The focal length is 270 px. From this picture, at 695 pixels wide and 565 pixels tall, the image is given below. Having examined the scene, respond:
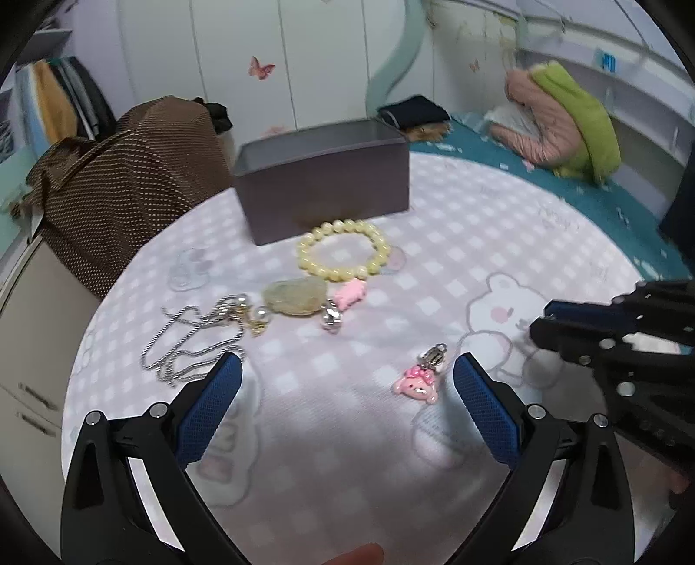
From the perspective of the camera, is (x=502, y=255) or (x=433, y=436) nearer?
(x=433, y=436)

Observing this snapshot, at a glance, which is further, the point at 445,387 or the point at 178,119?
the point at 178,119

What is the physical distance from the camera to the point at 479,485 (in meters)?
0.09

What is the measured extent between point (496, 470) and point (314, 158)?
22.3cm

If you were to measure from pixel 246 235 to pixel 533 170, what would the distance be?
1.21m

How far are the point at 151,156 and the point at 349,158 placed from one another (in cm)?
52.1

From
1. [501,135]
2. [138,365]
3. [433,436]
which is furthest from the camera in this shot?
[501,135]

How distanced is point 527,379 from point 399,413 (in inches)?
2.98

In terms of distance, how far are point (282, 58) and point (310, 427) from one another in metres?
1.37

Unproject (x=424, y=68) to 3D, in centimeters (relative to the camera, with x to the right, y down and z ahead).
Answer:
(41.5, -115.3, 107.5)

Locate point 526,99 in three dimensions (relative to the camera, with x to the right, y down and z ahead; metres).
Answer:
(0.848, -0.856, 0.832)

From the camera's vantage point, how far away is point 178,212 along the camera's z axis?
1.696 ft

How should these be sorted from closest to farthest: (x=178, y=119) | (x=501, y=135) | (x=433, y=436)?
1. (x=433, y=436)
2. (x=178, y=119)
3. (x=501, y=135)

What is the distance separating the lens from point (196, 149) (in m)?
0.62

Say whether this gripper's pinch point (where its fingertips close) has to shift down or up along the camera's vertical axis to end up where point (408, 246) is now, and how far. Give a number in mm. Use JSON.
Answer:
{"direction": "up", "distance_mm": 60}

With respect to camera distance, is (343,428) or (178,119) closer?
(343,428)

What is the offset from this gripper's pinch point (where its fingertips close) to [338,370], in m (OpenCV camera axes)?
(-0.005, 0.015, 0.009)

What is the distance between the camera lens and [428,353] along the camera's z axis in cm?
13.7

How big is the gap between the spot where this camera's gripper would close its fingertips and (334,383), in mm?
22

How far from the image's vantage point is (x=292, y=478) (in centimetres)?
10.0

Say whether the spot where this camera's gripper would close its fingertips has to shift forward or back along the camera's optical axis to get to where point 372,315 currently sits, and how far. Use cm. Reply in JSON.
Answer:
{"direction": "forward", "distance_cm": 3.2}

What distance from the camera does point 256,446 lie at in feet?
0.37

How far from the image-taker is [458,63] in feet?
3.51

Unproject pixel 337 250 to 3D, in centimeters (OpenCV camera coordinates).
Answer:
(-0.8, -2.2, 20.7)

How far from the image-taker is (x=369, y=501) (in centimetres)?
8.9

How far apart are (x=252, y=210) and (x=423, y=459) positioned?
20.2 cm

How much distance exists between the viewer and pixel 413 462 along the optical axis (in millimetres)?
100
